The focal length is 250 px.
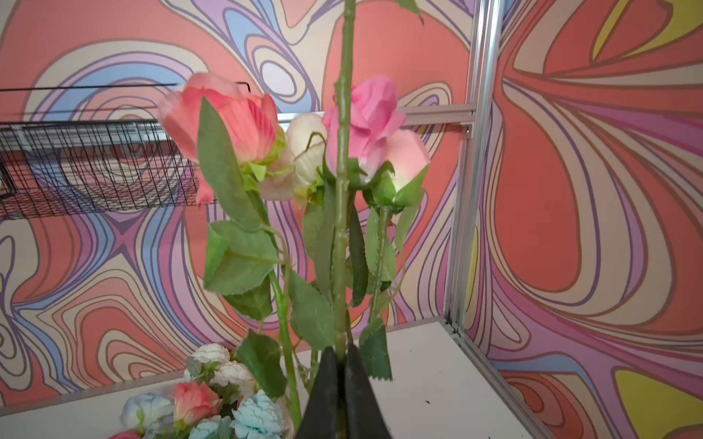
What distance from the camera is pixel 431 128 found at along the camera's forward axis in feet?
1.63

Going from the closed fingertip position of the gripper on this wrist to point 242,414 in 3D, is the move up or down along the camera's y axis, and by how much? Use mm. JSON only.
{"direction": "down", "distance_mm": 190}

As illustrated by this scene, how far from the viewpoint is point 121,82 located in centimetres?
39.5

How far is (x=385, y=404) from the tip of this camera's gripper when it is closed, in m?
0.43

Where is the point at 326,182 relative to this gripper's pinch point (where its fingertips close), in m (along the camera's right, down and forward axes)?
(-0.007, -0.075, 0.083)

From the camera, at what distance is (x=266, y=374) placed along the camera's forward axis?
0.11m

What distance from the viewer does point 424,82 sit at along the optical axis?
46.8 cm

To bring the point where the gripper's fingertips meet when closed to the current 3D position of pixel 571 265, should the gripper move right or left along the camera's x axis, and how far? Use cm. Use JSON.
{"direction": "right", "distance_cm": 33.7}

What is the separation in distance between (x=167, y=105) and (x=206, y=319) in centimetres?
50.4

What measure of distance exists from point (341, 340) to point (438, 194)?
51.8 cm

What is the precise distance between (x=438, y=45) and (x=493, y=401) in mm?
601

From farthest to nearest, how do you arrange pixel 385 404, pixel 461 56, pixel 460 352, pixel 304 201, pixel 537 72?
1. pixel 460 352
2. pixel 461 56
3. pixel 385 404
4. pixel 537 72
5. pixel 304 201

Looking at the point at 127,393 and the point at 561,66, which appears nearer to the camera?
the point at 561,66

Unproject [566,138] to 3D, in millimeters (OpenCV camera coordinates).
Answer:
(318, -104, 340)

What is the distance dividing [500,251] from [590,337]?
171 millimetres

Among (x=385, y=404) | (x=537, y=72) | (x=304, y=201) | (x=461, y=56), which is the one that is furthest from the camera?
(x=461, y=56)

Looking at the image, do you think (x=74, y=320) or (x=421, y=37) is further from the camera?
(x=74, y=320)

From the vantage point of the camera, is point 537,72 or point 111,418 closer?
point 537,72

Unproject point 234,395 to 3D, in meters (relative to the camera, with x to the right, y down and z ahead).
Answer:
(-0.180, 0.290, 0.431)

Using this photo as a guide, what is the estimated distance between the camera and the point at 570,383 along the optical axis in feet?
1.22

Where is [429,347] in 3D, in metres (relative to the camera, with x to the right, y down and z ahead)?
(0.200, 0.261, 0.531)

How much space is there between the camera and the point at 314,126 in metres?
0.19

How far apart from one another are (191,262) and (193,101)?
17.03 inches

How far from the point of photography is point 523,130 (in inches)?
15.89

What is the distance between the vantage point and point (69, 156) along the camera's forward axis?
15.97 inches

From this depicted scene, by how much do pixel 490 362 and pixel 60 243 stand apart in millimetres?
880

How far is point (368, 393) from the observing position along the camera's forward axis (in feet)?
0.23
